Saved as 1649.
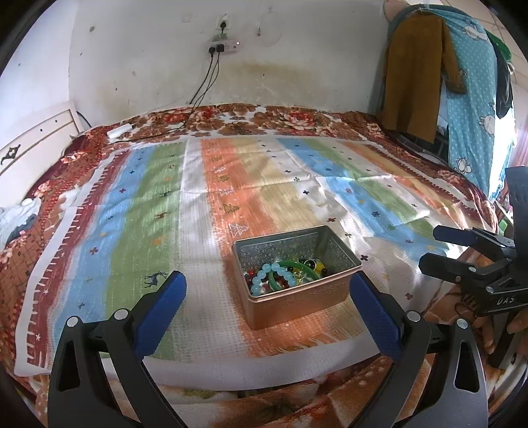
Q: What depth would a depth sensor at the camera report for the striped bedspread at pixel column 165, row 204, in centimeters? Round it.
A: Around 40 centimeters.
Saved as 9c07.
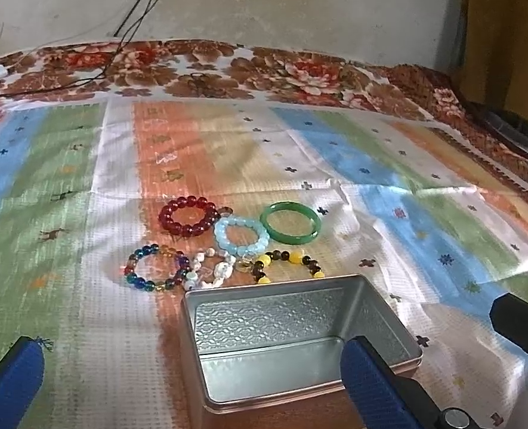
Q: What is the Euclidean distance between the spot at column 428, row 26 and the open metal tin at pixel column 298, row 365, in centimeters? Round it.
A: Around 150 centimeters.
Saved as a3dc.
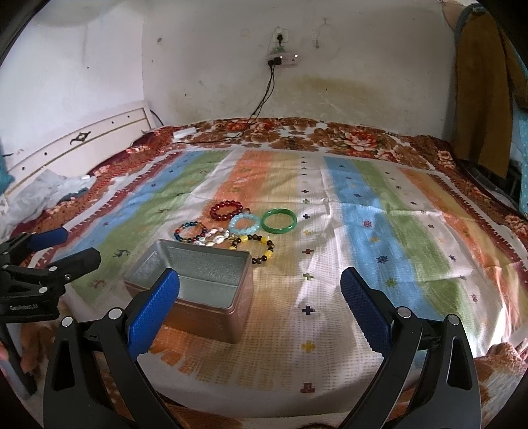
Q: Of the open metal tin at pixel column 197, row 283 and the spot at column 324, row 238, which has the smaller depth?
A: The open metal tin at pixel column 197, row 283.
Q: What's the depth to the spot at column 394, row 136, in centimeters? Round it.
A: Around 90 centimeters.
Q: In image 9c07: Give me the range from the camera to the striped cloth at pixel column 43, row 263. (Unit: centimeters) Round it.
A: Around 31 centimeters.
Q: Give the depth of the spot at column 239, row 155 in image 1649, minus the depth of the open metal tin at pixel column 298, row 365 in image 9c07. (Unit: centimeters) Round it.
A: 38 centimeters.
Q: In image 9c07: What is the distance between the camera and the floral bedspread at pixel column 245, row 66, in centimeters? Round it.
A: Around 105 centimeters.
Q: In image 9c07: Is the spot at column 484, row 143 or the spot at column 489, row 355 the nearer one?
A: The spot at column 489, row 355.
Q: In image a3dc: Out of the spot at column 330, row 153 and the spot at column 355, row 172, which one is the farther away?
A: The spot at column 330, row 153.
